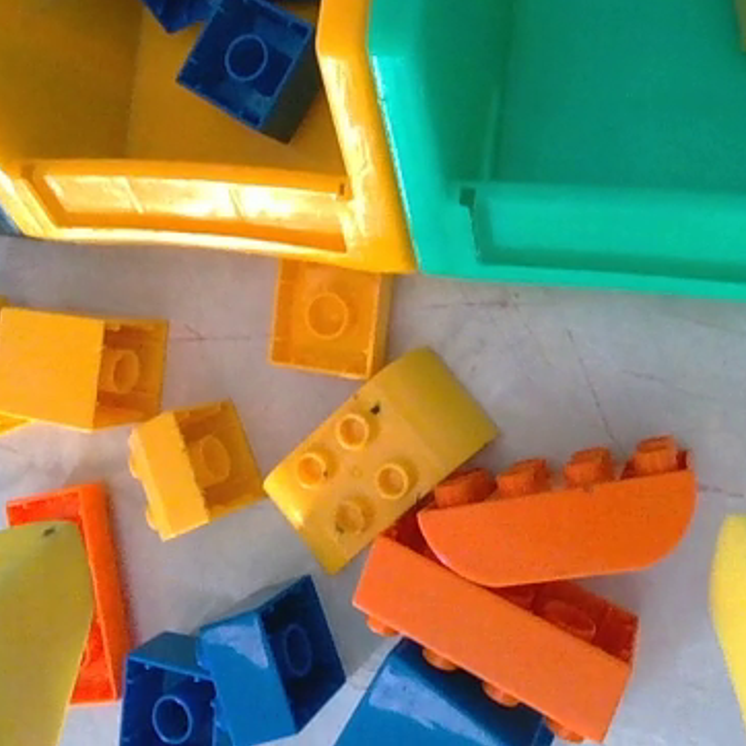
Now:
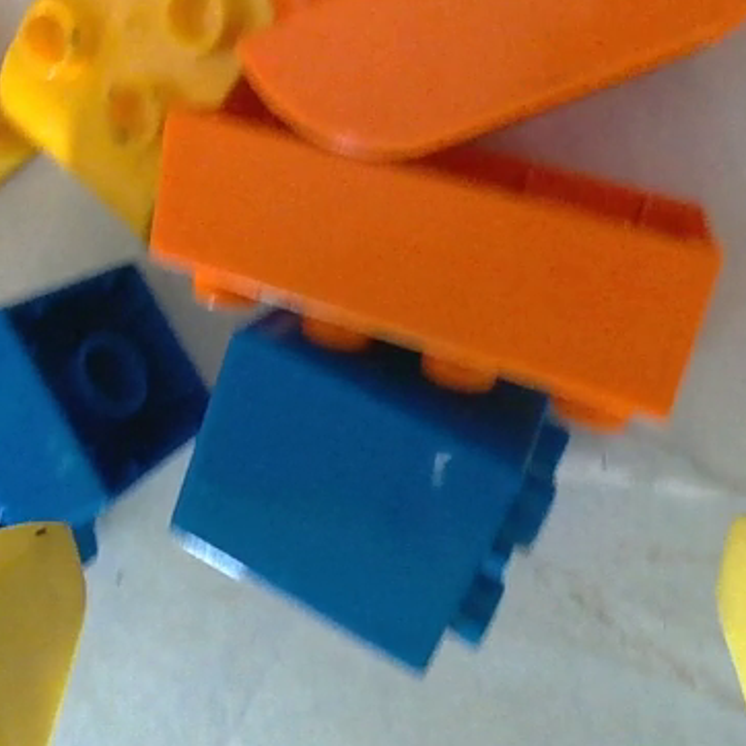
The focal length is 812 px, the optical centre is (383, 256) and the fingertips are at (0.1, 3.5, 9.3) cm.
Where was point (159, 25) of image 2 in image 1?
[373, 480]
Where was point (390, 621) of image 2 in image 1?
out of view
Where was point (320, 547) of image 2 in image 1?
out of view
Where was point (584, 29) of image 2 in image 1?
[579, 553]
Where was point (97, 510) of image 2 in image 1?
[288, 737]
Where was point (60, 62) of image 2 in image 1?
[315, 483]
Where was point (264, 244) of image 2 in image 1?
[413, 612]
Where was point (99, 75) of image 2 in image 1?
[333, 493]
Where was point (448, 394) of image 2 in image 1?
[493, 703]
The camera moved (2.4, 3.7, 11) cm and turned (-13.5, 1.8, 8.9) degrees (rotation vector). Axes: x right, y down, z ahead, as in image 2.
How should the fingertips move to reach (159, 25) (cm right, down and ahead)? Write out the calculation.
Match in image 1: (373, 480)
Lens distortion: small
Corrected for the turn = (373, 480) rotated by (13.5, -1.8, -8.9) degrees = (367, 285)
Disparity in y = 285 − 25 = 260 px
Pixels from centre = 285 − 256 = 29 px
Depth = (focal length × move down − pixels from centre × move ahead) / disparity = (812 × 3.7 − 29 × 11) / 260 = (3004.4 − 319) / 260 = 2685.4 / 260 = 10.3 cm
Right of the camera = (x − centre x) × depth / focal length = (159 − 383) × 10.3 / 812 = -2.8 cm
Down from the camera = (y − centre y) × depth / focal length = (25 − 256) × 10.3 / 812 = -2.9 cm
From the fingertips = (right, down, depth) − fingertips = (-2.8, -2.9, 10.3) − (0.1, 3.5, 9.3) = (-2.9, -6.4, 1.0) cm
Between the fingers? no
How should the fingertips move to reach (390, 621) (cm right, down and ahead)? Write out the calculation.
Match in image 1: out of view, so can't triangulate
Depth ≈ 10.0 cm
Right of the camera = (x − centre x) × depth / focal length = (390 − 383) × 10.0 / 812 = 0.1 cm
Down from the camera = (y − centre y) × depth / focal length = (621 − 256) × 10.0 / 812 = 4.5 cm
From the fingertips = (right, down, depth) − fingertips = (0.1, 4.5, 10.0) − (0.1, 3.5, 9.3) = (0.0, 1.0, 0.7) cm
Between the fingers? maybe
